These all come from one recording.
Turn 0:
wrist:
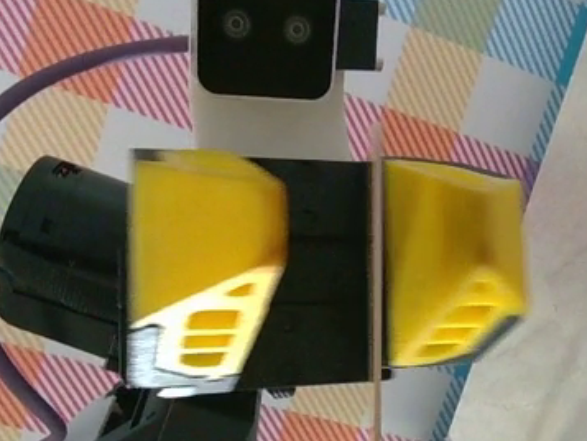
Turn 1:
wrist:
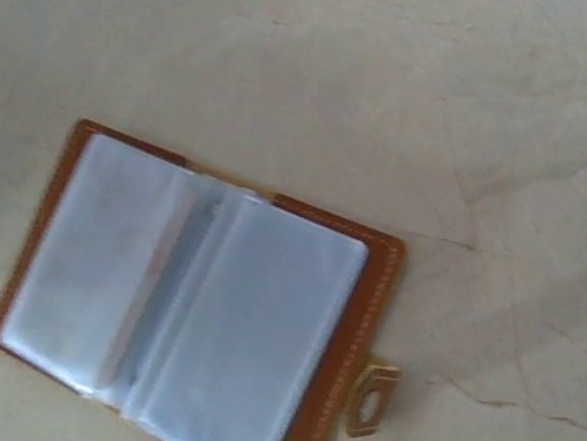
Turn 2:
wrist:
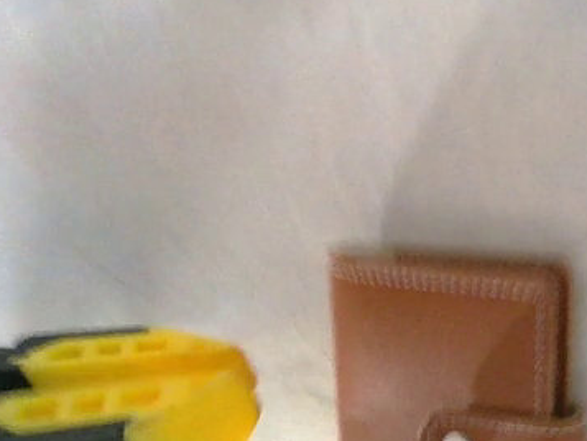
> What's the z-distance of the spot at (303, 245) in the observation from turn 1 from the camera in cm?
Approximately 23.7 cm
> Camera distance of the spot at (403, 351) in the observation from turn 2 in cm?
Approximately 19.1 cm
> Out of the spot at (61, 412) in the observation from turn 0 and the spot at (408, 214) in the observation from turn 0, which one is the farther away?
The spot at (61, 412) in the observation from turn 0
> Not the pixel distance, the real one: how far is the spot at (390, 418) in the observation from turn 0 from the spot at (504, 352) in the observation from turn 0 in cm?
Approximately 19.2 cm
